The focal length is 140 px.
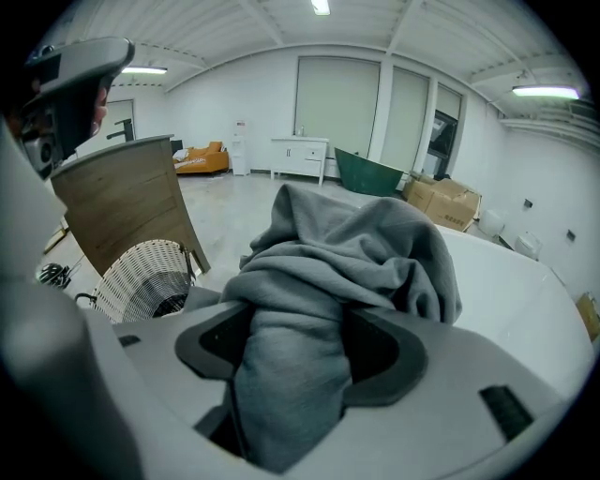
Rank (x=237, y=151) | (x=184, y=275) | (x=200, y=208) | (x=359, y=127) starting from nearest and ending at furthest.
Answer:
(x=184, y=275), (x=200, y=208), (x=359, y=127), (x=237, y=151)

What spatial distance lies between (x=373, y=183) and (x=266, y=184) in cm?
179.1

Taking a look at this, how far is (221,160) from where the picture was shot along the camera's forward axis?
9.624ft

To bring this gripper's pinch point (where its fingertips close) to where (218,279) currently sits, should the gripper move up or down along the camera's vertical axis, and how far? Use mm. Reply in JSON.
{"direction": "down", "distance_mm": 213}

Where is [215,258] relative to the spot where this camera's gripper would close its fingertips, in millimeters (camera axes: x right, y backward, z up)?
(-570, -790, -109)

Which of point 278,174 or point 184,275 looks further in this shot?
point 278,174

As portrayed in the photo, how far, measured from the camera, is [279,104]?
2226 mm

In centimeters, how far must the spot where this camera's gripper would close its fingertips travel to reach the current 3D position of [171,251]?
54.8

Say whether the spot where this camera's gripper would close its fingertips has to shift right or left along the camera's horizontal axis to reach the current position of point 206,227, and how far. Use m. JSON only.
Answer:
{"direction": "left", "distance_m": 0.860}

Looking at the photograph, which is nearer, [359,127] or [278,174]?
[359,127]

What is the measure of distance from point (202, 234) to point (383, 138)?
125.63 inches

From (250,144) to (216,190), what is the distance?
1544 millimetres

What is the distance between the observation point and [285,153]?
2.29m

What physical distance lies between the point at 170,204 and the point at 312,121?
2.94 m

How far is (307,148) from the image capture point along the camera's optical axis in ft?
7.11

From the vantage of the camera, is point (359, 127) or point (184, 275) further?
point (359, 127)

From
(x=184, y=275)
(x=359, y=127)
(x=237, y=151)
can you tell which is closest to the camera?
(x=184, y=275)

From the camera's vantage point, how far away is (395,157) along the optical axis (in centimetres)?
231.2

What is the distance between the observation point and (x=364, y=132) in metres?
2.25

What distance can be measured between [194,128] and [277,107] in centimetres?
244.0

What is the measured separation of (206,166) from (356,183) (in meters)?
3.11

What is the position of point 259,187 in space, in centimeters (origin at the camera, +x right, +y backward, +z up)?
(-62.9, -217.1, 75.4)

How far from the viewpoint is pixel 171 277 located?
1.500 ft

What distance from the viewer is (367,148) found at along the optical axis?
2406 millimetres

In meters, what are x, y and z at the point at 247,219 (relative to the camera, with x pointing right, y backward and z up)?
(-0.505, -1.344, 0.149)

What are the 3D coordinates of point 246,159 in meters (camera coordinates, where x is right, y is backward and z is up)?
(-1.164, -2.840, 1.671)

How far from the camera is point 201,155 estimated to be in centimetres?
290.0
